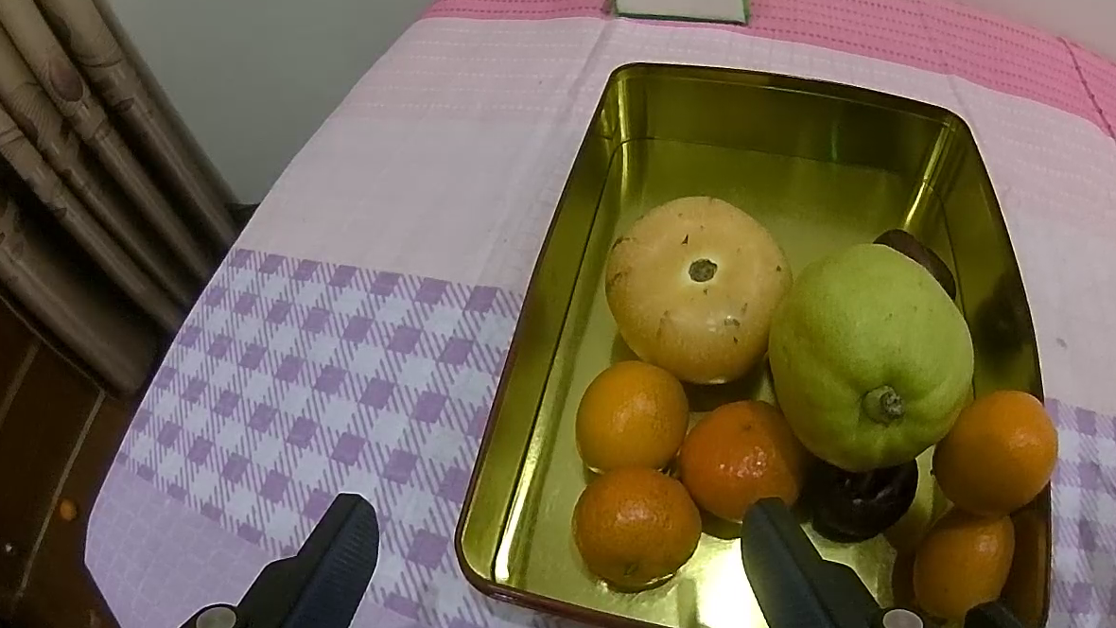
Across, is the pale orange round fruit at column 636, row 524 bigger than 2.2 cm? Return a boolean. True
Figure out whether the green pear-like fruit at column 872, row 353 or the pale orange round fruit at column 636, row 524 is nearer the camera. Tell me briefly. The closer one is the green pear-like fruit.
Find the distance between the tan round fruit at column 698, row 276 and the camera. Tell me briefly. About 18 cm.
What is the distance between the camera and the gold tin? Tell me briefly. Somewhere near 26 cm.
